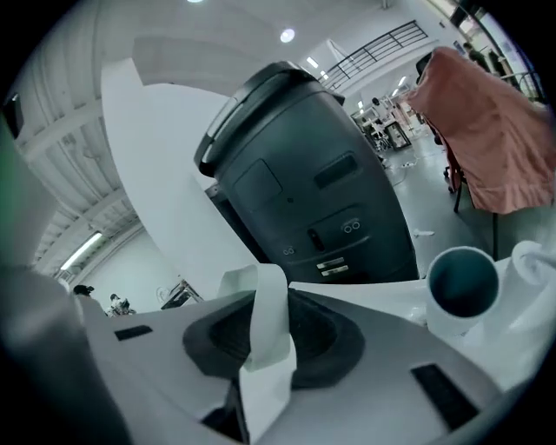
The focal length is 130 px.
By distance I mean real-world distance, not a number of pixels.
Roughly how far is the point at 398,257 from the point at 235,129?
65.4cm

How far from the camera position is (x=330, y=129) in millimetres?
275

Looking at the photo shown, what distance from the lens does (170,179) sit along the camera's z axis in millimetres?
381

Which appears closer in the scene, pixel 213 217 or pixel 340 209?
pixel 340 209

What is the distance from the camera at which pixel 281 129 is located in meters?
0.31

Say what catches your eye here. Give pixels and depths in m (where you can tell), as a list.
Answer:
- dark bin (304,192): 0.357 m
- soap dish (265,335)

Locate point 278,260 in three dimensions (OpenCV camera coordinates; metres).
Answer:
(0.005, 0.148, 0.525)

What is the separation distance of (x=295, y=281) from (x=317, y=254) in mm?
191

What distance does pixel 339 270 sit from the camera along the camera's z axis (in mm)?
425

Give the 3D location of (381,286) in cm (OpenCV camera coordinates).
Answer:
(19.5, 11.6, 19.3)

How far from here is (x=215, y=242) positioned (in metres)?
0.44

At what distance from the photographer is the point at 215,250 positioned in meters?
0.43

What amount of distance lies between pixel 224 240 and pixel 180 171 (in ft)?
1.03

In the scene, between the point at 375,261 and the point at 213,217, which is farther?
the point at 213,217

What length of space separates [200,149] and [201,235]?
0.29 metres

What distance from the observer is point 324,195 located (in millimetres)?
341

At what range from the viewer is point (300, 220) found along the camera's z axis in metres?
0.40
